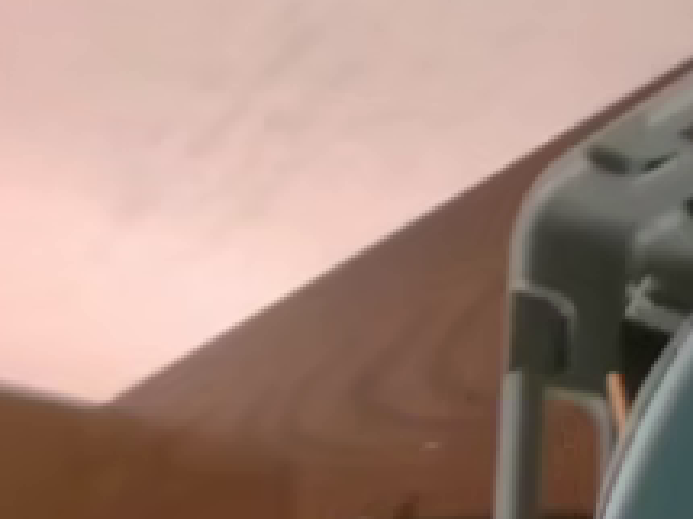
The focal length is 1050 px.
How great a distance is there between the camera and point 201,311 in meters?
0.928

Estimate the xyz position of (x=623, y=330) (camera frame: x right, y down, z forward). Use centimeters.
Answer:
(9.6, 2.5, 35.2)

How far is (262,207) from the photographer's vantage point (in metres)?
0.695

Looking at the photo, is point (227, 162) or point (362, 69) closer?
point (362, 69)

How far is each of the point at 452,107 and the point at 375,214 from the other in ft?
0.504

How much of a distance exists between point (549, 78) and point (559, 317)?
0.186 metres

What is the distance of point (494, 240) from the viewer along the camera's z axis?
576 mm

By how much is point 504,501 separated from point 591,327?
70 millimetres

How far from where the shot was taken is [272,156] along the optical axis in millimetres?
625

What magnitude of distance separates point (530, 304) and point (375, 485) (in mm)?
306

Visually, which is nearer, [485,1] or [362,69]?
[485,1]

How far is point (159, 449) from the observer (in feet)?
3.491

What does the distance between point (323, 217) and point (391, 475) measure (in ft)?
0.588

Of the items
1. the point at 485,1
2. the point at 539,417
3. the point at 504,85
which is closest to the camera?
the point at 539,417

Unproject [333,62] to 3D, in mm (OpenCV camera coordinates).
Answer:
(-4, -95, 518)

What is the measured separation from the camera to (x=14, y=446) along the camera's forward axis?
127.5 centimetres

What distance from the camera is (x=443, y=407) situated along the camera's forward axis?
57.7 centimetres

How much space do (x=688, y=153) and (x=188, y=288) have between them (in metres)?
0.609

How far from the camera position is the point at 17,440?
4.195 feet

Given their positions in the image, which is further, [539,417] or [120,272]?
[120,272]

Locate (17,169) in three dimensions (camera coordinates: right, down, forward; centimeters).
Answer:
(-19.7, -5.6, 69.9)

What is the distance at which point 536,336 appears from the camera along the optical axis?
0.341 meters

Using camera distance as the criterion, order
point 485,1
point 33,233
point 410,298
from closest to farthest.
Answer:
1. point 485,1
2. point 410,298
3. point 33,233
